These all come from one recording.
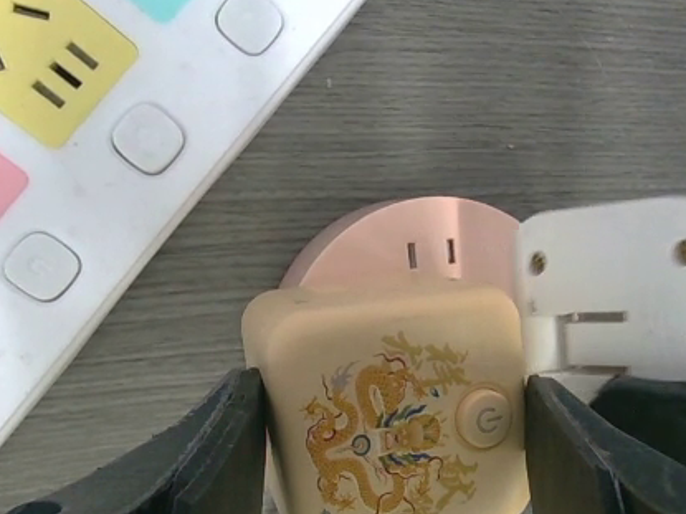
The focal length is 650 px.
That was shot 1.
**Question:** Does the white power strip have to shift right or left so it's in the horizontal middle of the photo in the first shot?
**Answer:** right

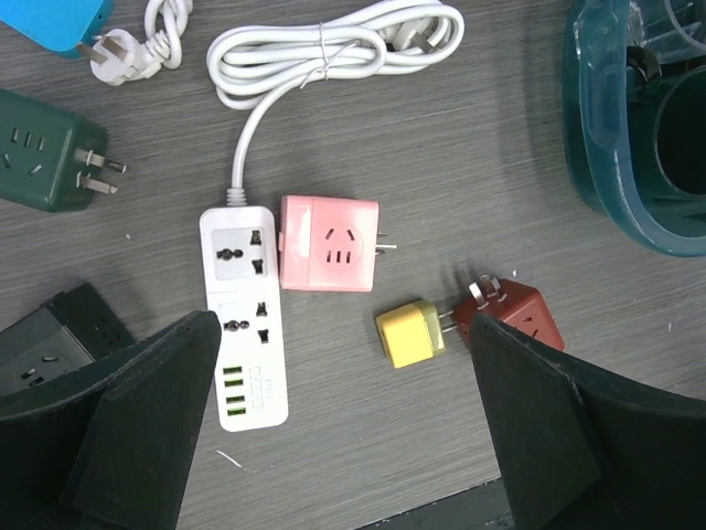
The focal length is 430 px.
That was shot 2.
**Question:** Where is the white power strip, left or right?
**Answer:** left

